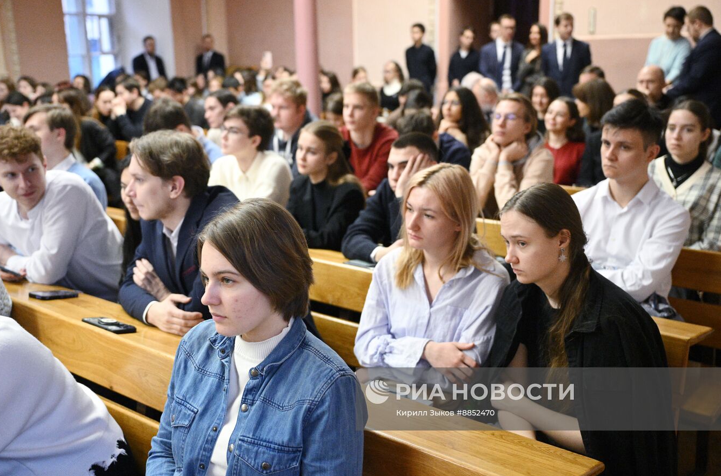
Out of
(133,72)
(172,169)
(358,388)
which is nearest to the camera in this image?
(358,388)

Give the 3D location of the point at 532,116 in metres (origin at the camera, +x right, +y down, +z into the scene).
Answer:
(0.96, -0.68, 4.12)

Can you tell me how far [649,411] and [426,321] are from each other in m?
0.71

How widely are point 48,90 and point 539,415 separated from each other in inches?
287

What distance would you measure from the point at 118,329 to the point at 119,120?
5987 millimetres

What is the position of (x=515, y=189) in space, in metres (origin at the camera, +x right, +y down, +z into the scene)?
(0.86, -0.27, 4.04)

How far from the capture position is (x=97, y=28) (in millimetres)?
13816

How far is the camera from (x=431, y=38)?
11568 mm

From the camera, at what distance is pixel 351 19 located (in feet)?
41.3

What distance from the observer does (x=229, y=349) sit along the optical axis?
5.46 feet

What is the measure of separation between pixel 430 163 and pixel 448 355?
1335 millimetres

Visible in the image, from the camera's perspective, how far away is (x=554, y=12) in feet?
32.4

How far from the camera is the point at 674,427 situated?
2163 mm

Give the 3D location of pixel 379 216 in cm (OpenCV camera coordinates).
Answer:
(9, -10, 351)

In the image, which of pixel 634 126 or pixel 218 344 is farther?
pixel 634 126

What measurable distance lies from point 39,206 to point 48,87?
244 inches

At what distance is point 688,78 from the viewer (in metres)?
6.76

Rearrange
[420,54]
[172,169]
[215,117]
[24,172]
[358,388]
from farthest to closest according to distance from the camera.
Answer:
[420,54]
[215,117]
[24,172]
[172,169]
[358,388]

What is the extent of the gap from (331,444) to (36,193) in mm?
2136

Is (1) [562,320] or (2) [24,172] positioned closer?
(1) [562,320]

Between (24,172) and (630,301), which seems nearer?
(630,301)

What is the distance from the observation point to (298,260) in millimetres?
1614

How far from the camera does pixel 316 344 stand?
1627mm
